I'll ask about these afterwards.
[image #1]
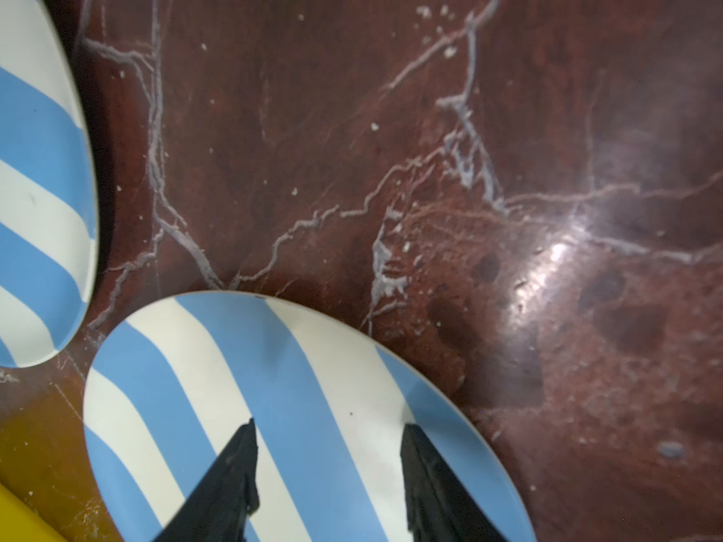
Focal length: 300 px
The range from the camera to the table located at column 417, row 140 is 9 centimetres.
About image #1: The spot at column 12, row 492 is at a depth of 20 centimetres.
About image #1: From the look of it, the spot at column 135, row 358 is 12 centimetres from the camera.
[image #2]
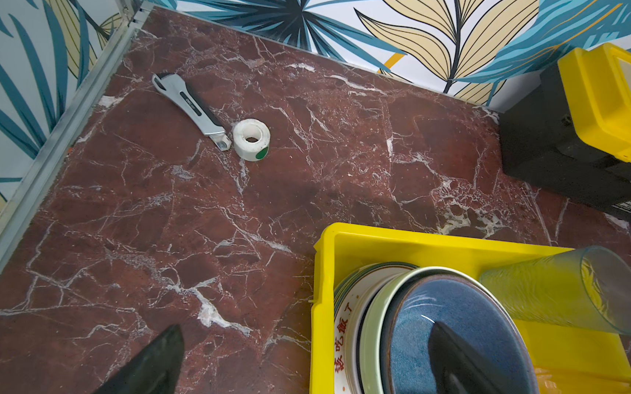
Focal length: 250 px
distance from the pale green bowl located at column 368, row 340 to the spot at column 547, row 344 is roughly 34 centimetres
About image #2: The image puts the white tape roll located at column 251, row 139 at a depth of 38 centimetres.
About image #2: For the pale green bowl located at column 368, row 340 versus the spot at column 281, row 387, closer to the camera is the pale green bowl located at column 368, row 340.
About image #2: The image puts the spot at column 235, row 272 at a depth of 32 centimetres.
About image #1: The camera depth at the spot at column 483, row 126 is 8 centimetres.
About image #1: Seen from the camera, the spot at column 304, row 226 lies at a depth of 10 centimetres.
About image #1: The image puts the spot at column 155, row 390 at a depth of 13 centimetres.
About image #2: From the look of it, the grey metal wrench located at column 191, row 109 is 37 centimetres from the camera.
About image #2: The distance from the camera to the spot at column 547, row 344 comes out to 37 centimetres.
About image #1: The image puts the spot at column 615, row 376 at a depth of 9 centimetres.
